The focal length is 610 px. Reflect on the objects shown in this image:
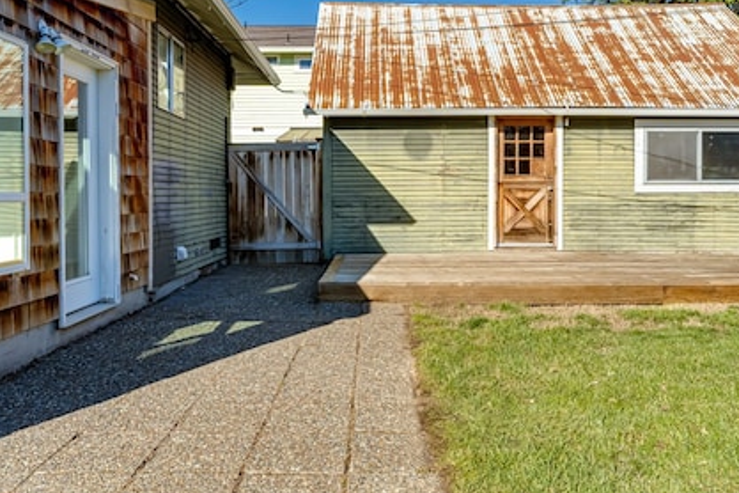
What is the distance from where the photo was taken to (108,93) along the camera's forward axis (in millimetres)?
5425

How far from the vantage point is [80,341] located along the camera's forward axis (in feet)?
16.2

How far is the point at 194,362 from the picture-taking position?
14.3ft

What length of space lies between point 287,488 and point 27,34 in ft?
11.7

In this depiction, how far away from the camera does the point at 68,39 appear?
4599 millimetres

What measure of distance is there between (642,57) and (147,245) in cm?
826

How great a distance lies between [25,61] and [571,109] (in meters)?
6.87

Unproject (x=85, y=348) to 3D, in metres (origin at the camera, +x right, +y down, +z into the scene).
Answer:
(-2.16, 0.77, 4.74)

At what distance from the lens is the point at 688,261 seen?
7699 mm

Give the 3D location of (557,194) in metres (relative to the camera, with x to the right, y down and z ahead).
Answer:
(2.79, -0.78, 8.95)

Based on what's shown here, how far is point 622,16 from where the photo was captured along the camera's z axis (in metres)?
11.3

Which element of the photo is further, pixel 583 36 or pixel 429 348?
pixel 583 36

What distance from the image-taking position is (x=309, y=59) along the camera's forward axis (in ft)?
67.2

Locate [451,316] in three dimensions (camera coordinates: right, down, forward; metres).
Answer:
(0.76, 0.64, 5.66)

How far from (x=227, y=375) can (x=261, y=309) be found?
2.15m

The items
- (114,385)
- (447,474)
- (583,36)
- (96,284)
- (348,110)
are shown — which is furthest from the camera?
(583,36)

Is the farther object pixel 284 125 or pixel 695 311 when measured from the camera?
pixel 284 125

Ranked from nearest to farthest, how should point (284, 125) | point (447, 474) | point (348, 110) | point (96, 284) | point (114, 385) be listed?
point (447, 474)
point (114, 385)
point (96, 284)
point (348, 110)
point (284, 125)

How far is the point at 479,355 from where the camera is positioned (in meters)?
4.33

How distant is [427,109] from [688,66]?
4.47 metres

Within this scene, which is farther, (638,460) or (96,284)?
(96,284)

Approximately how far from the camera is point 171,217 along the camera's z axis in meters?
6.97

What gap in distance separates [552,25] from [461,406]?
31.5 ft
